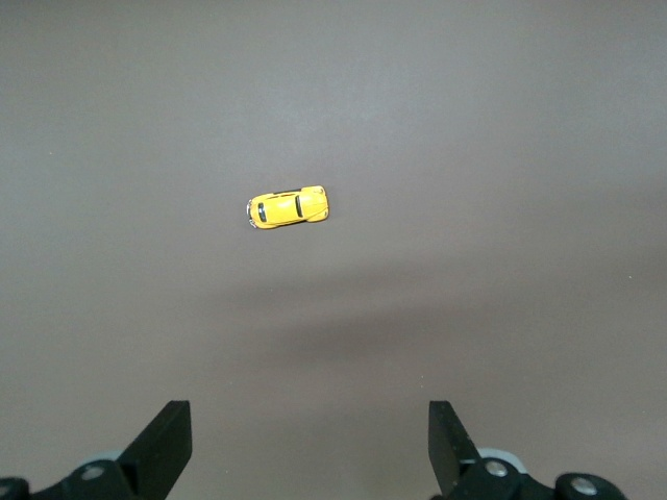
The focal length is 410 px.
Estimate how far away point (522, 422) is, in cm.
62.7
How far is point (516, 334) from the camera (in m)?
0.603
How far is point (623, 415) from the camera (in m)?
0.627
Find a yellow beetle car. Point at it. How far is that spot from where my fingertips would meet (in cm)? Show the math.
Where the fingertips would meet: at (311, 407), depth: about 16.4 cm
Yellow beetle car: at (278, 208), depth: about 53.9 cm
Ahead = object depth - fingertip depth = 53.9 - 16.4 = 37.5 cm
Right of the fingertips: about -6.7 cm
Down from the fingertips: about -12.3 cm
Straight-line distance = sqrt(ahead^2 + right^2 + down^2) = sqrt(37.5^2 + (-6.7)^2 + (-12.3)^2) = 40.0 cm
